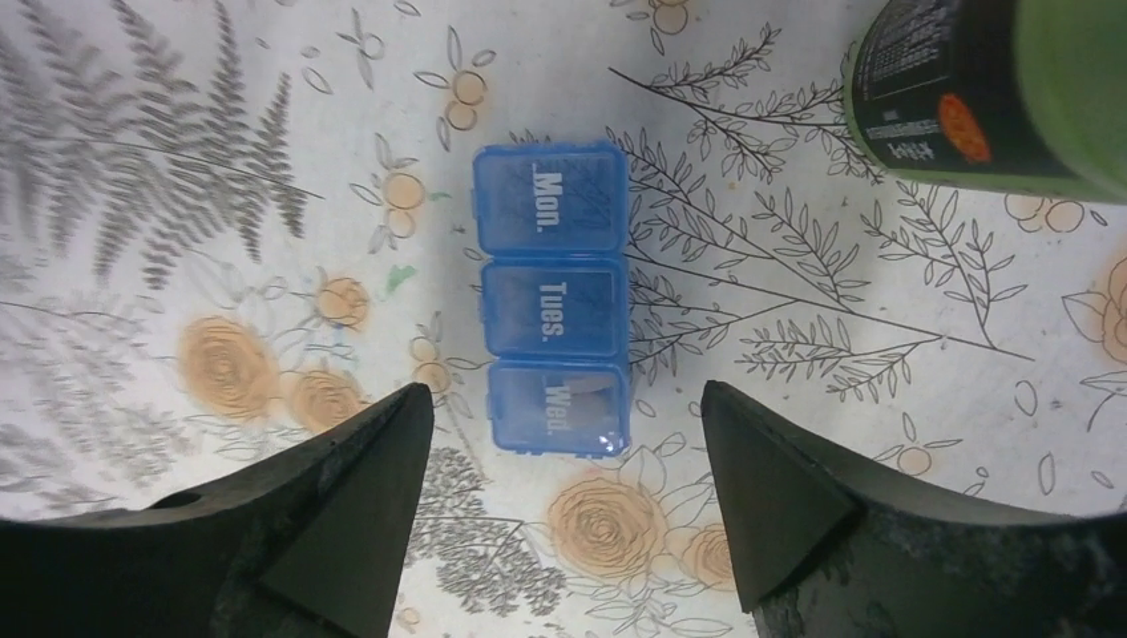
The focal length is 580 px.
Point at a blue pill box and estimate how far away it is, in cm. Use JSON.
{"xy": [549, 186], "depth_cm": 14.4}
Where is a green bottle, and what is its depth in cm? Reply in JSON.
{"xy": [988, 79], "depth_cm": 7.9}
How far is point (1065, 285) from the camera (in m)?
0.149
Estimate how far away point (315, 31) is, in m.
0.168
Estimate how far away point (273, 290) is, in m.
0.195
